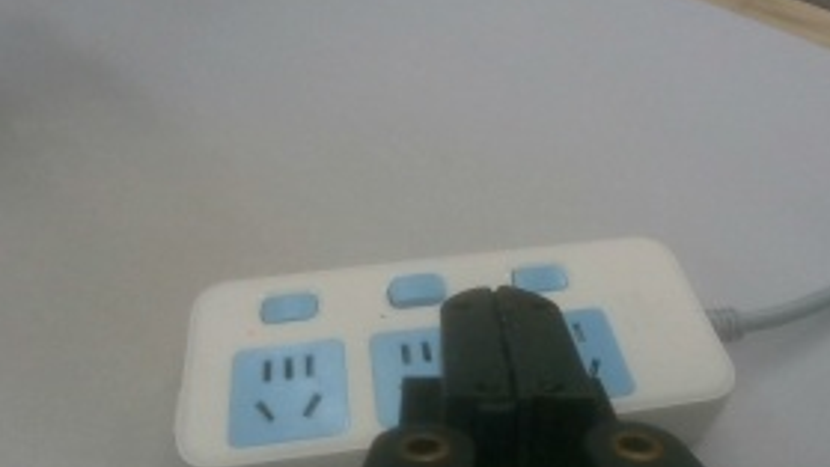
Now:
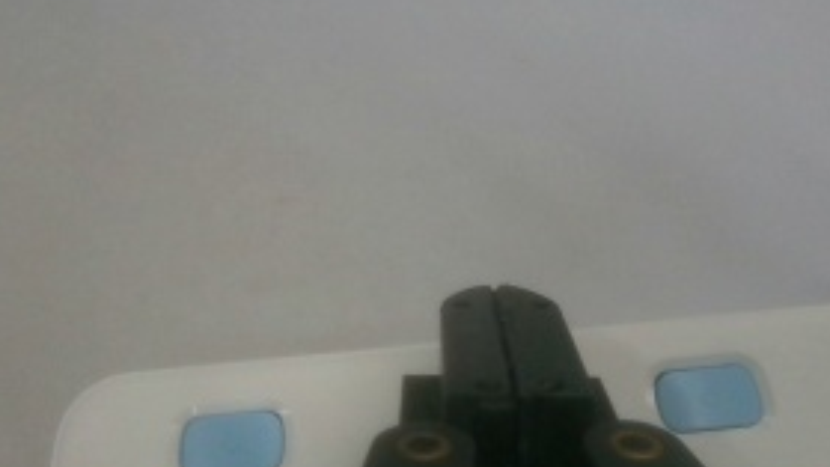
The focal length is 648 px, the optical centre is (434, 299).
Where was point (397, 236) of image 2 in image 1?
[374, 244]
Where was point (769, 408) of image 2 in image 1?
[571, 283]
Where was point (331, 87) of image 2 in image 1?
[332, 173]
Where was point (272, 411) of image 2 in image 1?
[310, 293]
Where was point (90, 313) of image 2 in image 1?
[188, 288]
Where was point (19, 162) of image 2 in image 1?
[140, 214]
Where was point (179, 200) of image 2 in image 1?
[241, 231]
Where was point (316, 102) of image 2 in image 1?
[324, 180]
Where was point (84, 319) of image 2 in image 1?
[184, 291]
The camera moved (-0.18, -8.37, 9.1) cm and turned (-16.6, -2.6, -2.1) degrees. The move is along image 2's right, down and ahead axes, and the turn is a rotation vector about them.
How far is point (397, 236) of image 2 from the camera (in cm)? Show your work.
Same point in image 1: (374, 244)
Lens distortion: small
Without the rotation = (374, 244) rotated by (16.6, 2.6, 2.1) degrees = (406, 43)
Shift in y = 43 - 236 = -193 px
Pixels from centre = 43 - 299 = -256 px
Depth = (focal length * move down - pixels from centre * move ahead) / shift = (648 * (-8.37) - (-256) * 9.1) / (-193) = (-5423.76 - (-2329.6)) / (-193) = -3094.16 / (-193) = 16.0 cm
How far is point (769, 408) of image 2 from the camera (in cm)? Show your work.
Same point in image 1: (571, 283)
Lens distortion: small
Without the rotation = (571, 283) rotated by (16.6, 2.6, 2.1) degrees = (614, 93)
Shift in y = 93 - 408 = -315 px
Pixels from centre = 93 - 299 = -206 px
Depth = (focal length * move down - pixels from centre * move ahead) / shift = (648 * (-8.37) - (-206) * 9.1) / (-315) = (-5423.76 - (-1874.6)) / (-315) = -3549.16 / (-315) = 11.3 cm
